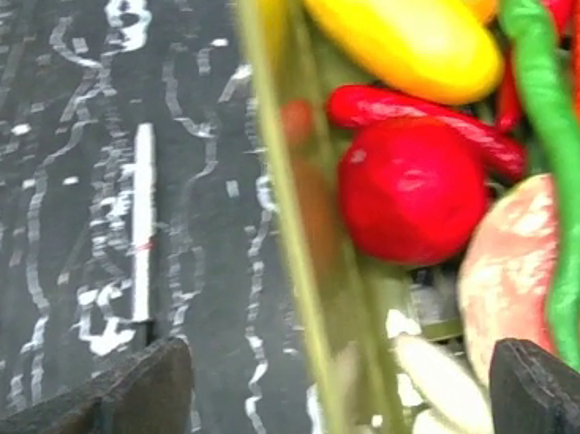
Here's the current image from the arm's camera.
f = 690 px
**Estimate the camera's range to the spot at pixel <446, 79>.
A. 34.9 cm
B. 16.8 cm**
A

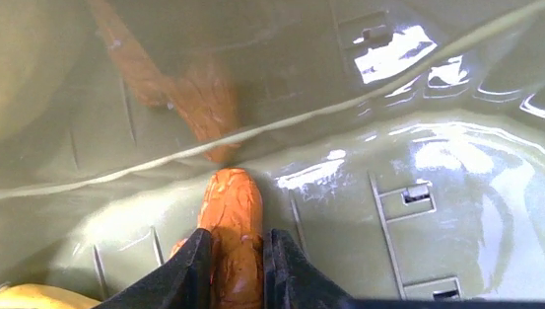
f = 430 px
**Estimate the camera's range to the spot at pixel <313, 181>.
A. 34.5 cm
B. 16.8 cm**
B

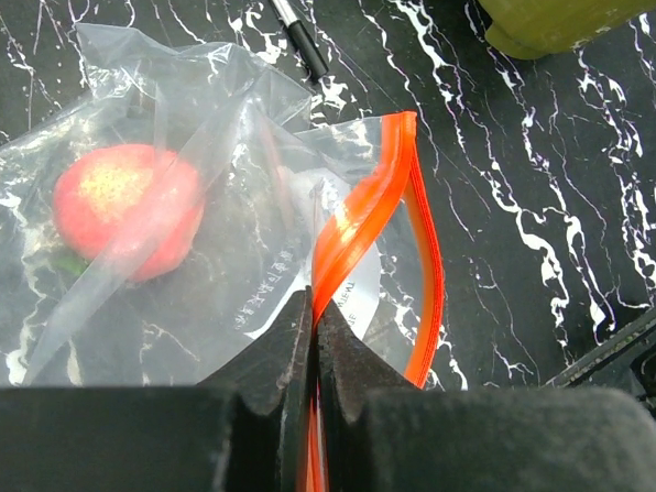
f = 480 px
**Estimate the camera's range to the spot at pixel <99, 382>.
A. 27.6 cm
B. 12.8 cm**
A

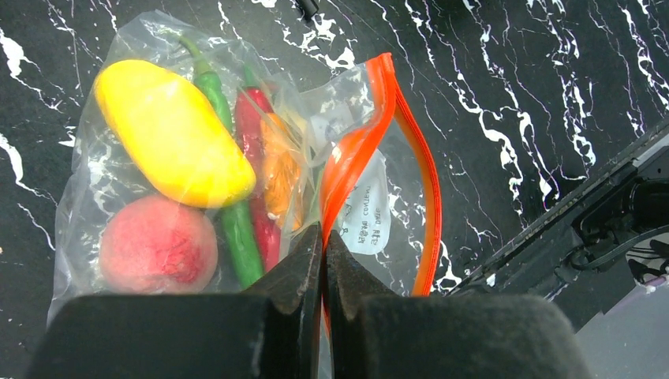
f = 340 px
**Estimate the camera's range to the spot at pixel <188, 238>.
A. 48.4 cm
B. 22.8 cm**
B

